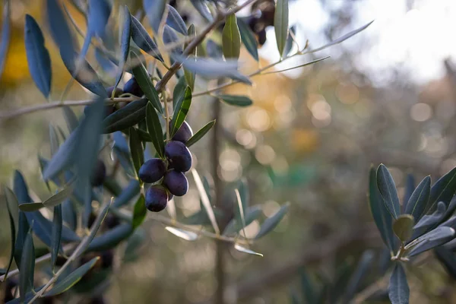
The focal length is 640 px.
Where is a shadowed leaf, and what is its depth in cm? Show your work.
Location: (37, 56)
Edges: (28, 14), (46, 97)
Apparent size = √((46 − 28)² + (97 − 14)²) = 85 px
Actual size ≈ 5.6 cm
Distance = focal length × actual size ÷ apparent size = 640 × 5.6 ÷ 85 = 42.2 cm
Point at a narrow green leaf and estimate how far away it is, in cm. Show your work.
Location: (12, 223)
Edges: (4, 280), (11, 189)
Apparent size = √((11 − 4)² + (280 − 189)²) = 91 px
Actual size ≈ 5.6 cm
Distance = focal length × actual size ÷ apparent size = 640 × 5.6 ÷ 91 = 39.4 cm
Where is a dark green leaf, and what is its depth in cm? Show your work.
Location: (87, 153)
Edges: (83, 225), (99, 97)
Apparent size = √((99 − 83)² + (225 − 97)²) = 129 px
Actual size ≈ 5.5 cm
Distance = focal length × actual size ÷ apparent size = 640 × 5.5 ÷ 129 = 27.3 cm
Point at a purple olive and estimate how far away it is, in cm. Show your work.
Location: (178, 156)
Edges: (169, 141), (188, 170)
Apparent size = √((188 − 169)² + (170 − 141)²) = 35 px
Actual size ≈ 2.0 cm
Distance = focal length × actual size ÷ apparent size = 640 × 2.0 ÷ 35 = 36.6 cm
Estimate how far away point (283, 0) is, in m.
0.397
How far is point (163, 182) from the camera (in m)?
0.382
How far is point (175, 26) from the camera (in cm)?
39.5
